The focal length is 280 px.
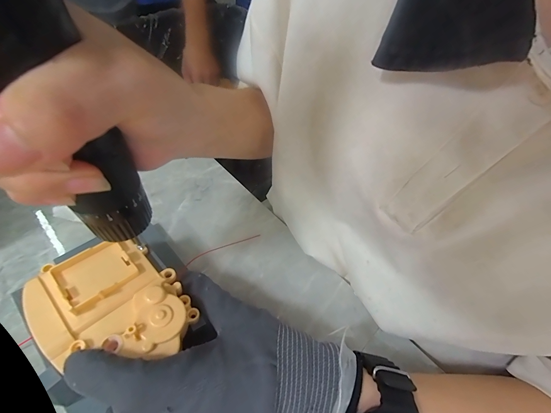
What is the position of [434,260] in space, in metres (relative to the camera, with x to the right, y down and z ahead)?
(0.106, 0.036, 0.187)

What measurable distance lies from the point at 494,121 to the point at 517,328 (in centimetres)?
12.0

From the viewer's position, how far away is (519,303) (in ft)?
0.512

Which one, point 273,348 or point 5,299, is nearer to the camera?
point 273,348

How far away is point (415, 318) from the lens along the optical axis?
0.209 m

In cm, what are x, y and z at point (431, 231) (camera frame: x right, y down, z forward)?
(9.6, 1.5, 17.2)

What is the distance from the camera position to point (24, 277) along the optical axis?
22.7cm

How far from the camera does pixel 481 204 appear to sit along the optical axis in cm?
14.8

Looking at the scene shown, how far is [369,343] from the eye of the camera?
9.48 inches

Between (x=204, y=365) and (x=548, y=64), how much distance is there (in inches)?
7.90

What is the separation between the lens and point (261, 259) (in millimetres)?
271

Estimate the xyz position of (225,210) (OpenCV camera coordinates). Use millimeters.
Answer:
(-53, 4, 299)

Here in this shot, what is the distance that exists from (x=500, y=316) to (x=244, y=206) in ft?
0.747

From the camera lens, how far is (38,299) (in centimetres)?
16.7

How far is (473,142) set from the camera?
14.0cm

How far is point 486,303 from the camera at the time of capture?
0.170 m

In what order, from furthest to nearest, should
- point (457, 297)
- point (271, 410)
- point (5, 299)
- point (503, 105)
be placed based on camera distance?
point (5, 299) > point (457, 297) > point (271, 410) > point (503, 105)

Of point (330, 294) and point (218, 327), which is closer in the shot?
point (218, 327)

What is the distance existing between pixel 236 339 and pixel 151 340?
0.156ft

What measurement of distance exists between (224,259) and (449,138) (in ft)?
0.659

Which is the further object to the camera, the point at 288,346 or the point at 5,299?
the point at 5,299

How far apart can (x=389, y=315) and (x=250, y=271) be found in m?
0.123

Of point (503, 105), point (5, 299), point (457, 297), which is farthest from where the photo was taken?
point (5, 299)
